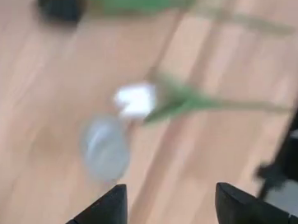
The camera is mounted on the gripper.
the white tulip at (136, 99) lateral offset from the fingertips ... Left 2 centimeters.
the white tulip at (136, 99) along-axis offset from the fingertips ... 22 centimeters.
